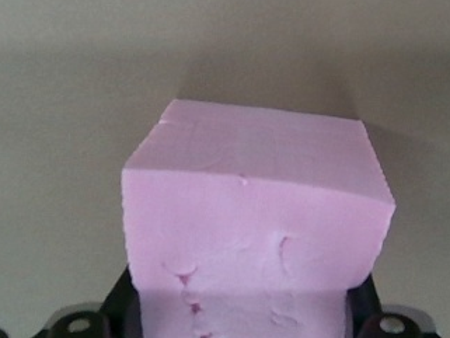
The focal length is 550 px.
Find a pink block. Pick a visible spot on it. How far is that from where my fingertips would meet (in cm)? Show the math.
Where the fingertips would meet: pixel (249, 297), depth ~ 16.4 cm
Pink block: pixel (258, 211), depth ~ 11.9 cm
Ahead = object depth - fingertip depth = 11.9 - 16.4 = -4.5 cm
Right of the fingertips ~ 0.5 cm
Down from the fingertips ~ -3.6 cm
Straight-line distance = sqrt(ahead**2 + right**2 + down**2) = sqrt((-4.5)**2 + 0.5**2 + (-3.6)**2) = 5.8 cm
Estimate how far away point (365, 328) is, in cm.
11.5
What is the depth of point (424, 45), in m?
0.17
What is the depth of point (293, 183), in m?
0.12
